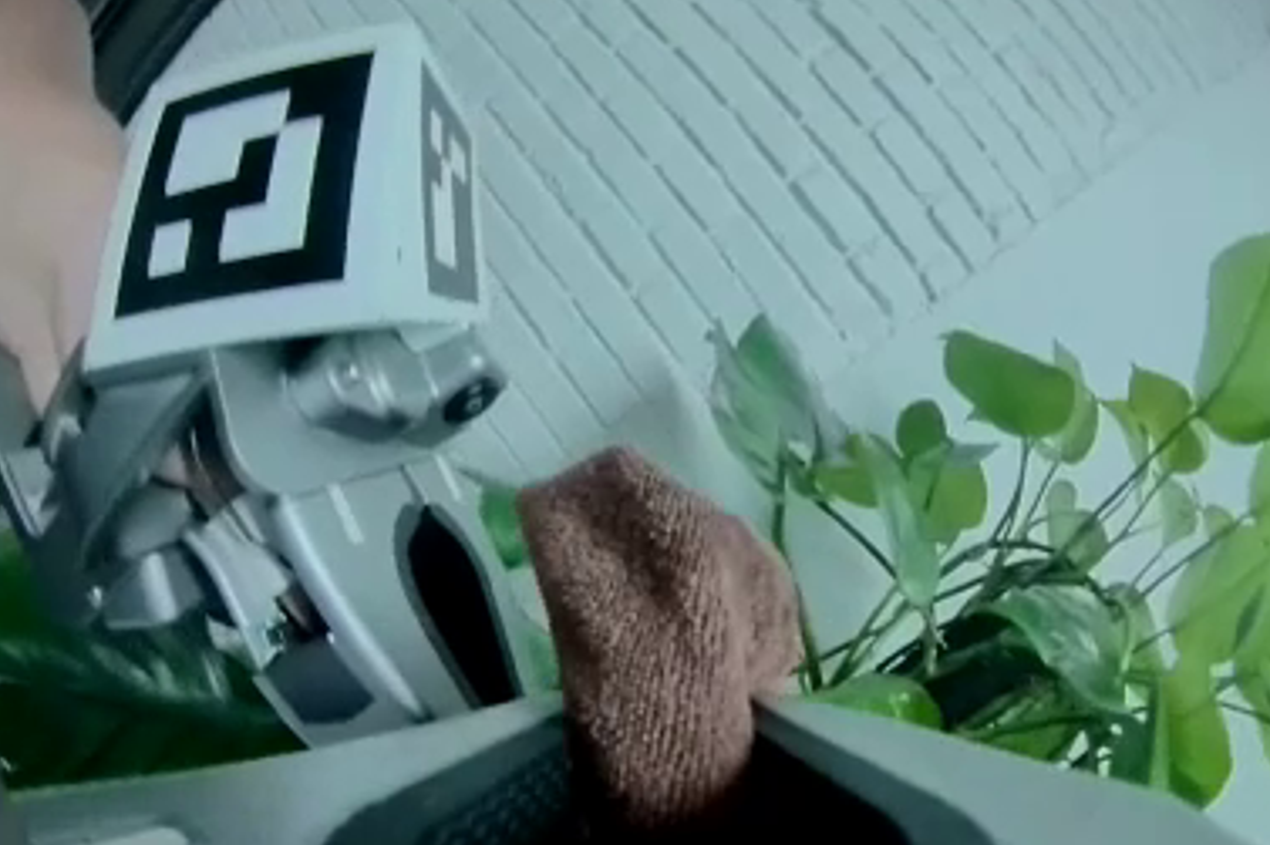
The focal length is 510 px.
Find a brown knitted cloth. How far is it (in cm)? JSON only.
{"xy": [675, 611], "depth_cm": 8.6}
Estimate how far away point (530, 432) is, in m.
0.66
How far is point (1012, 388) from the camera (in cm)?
32.9
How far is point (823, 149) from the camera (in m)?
0.60
